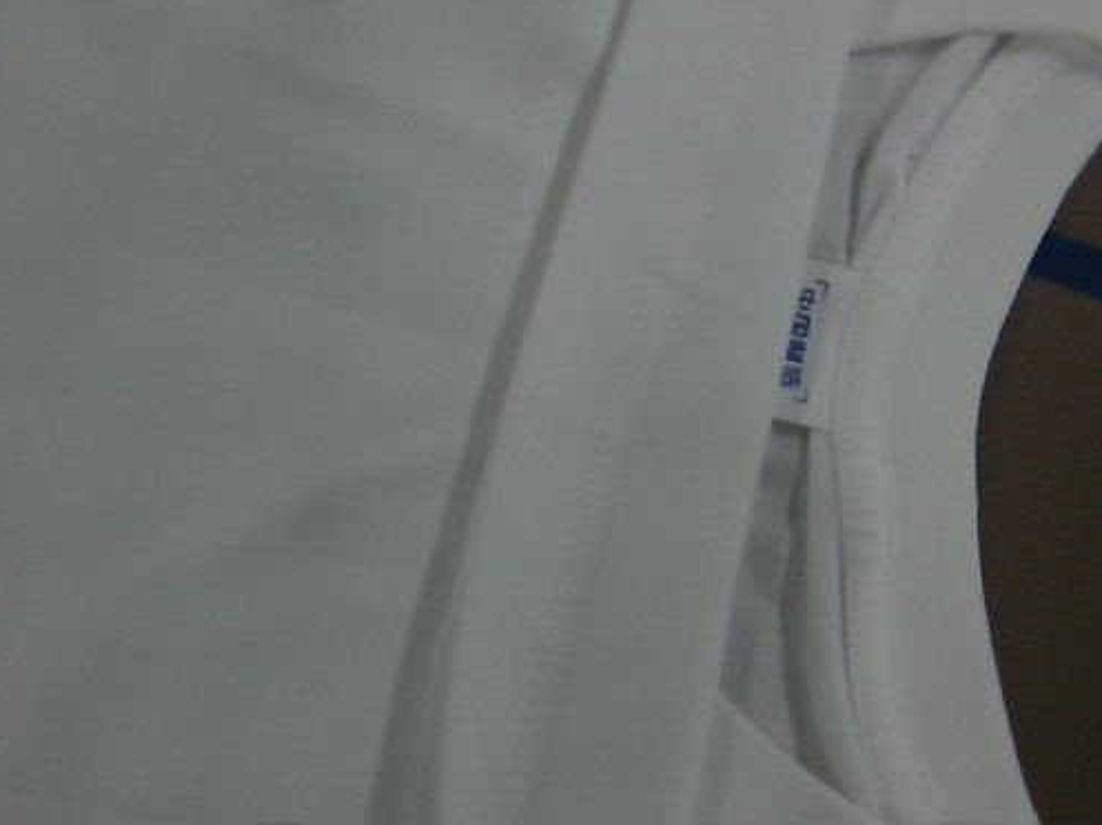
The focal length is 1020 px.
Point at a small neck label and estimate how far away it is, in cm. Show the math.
Pixel: (825, 287)
Edges: (798, 425), (828, 266)
Span in the image = sqrt((828 - 798)^2 + (425 - 266)^2) = 162 px
Real span: about 3.0 cm
Distance from the camera = focal length * real span / span in the image = 1020 * 3.0 / 162 = 18.9 cm
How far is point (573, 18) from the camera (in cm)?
18.5
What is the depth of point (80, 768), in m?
0.15
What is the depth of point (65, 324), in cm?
16.0
